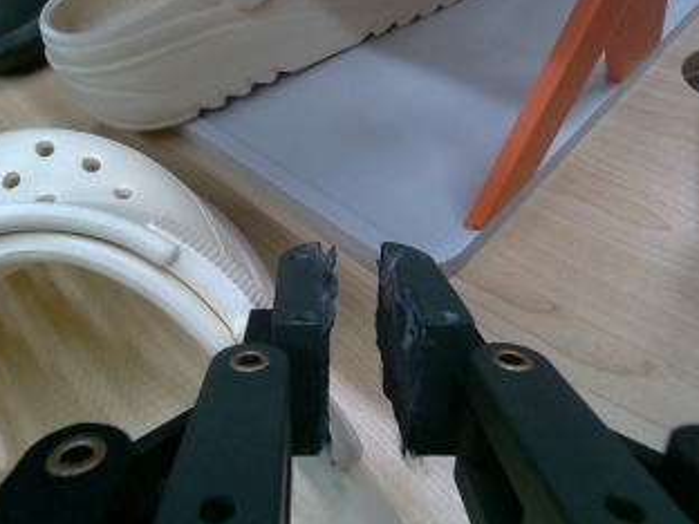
### camera to the point at 467,404 distance pls
Measure in cm.
7.7 cm

### Camera distance of the point at 608,390 in cm?
16.1 cm

### Work out how far the point at 285,68 is from the camera's viewpoint. Measure in cm.
25.3 cm

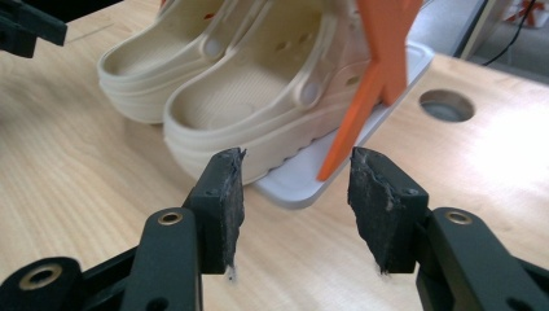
### camera to the point at 109,297 distance pls
Measure in cm.
5.9 cm

### Camera distance of the point at 468,240 in cm?
6.0 cm

### Work out how far the point at 425,23 is from the camera's viewpoint. Measure in cm.
153.5 cm

